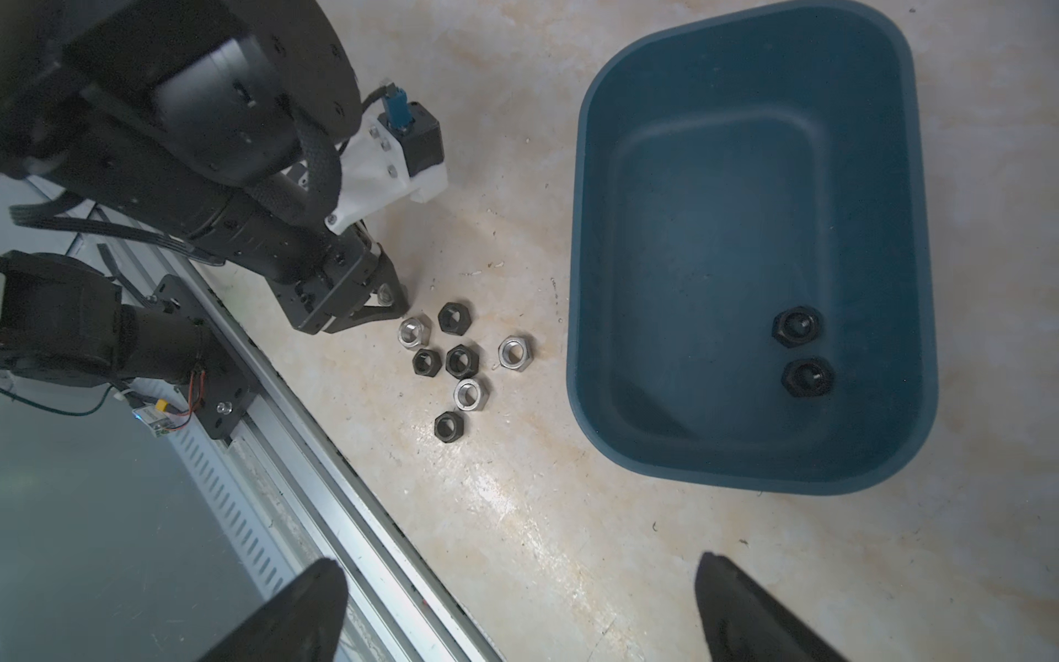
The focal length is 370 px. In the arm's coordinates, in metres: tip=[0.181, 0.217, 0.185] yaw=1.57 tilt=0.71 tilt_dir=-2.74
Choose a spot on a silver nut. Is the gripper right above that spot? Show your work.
Silver nut: at (469, 394)
Where the gripper would land: (604, 478)
Gap right in the image ≈ -0.106 m
Gap up in the image ≈ 0.056 m
Image right, in the arm's axes = (cos(yaw), sin(yaw)) = (cos(1.57), sin(1.57)) = (0.001, 1.000)
Image up, in the arm's axes = (-sin(yaw), cos(yaw)) = (-1.000, 0.001)
Move = gap right · image right + gap up · image up = -0.106 · (0.001, 1.000) + 0.056 · (-1.000, 0.001) = (-0.056, -0.106) m
Goal = tip + move = (0.181, 0.217) + (-0.056, -0.106) = (0.125, 0.111) m
Length of the move = √((-0.056)² + (-0.106)²) = 0.120 m
Lined up (within 0.02 m)? 0.120 ≥ 0.02, so no
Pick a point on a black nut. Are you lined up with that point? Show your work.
Black nut: at (807, 373)
Where the gripper would land: (604, 478)
Gap right in the image ≈ 0.123 m
Gap up in the image ≈ 0.064 m
Image right, in the arm's axes = (cos(yaw), sin(yaw)) = (cos(1.57), sin(1.57)) = (0.001, 1.000)
Image up, in the arm's axes = (-sin(yaw), cos(yaw)) = (-1.000, 0.001)
Move = gap right · image right + gap up · image up = 0.123 · (0.001, 1.000) + 0.064 · (-1.000, 0.001) = (-0.064, 0.123) m
Goal = tip + move = (0.181, 0.217) + (-0.064, 0.123) = (0.117, 0.340) m
Length of the move = √((-0.064)² + 0.123²) = 0.139 m
Lined up (within 0.02 m)? 0.139 ≥ 0.02, so no
